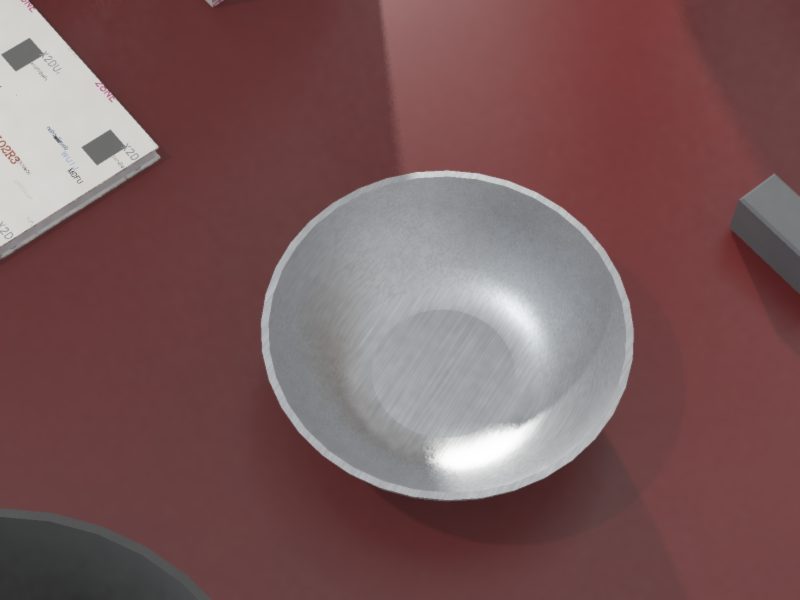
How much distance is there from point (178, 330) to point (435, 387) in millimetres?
114

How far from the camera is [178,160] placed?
0.76m

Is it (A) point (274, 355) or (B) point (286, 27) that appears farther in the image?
(B) point (286, 27)

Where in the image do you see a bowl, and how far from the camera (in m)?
[447, 335], 0.716 m

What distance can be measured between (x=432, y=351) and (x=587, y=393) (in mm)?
71

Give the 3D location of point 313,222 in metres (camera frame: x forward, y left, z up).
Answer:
(0.694, 0.036, 0.032)

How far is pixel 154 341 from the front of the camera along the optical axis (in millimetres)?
717

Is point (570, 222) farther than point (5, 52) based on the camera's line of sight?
No

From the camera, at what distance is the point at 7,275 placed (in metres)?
0.73

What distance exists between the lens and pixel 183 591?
0.55m

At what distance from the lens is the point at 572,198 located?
756mm

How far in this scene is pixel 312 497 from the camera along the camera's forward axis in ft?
2.24

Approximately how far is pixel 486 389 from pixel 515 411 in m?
0.02

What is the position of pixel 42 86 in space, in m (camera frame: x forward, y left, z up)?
(0.770, 0.165, 0.098)

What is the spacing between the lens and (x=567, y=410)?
685 millimetres

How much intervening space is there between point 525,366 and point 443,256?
6.0 centimetres

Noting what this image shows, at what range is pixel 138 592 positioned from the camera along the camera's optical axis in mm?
587

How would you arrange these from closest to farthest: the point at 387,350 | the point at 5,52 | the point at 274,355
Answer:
the point at 274,355, the point at 387,350, the point at 5,52
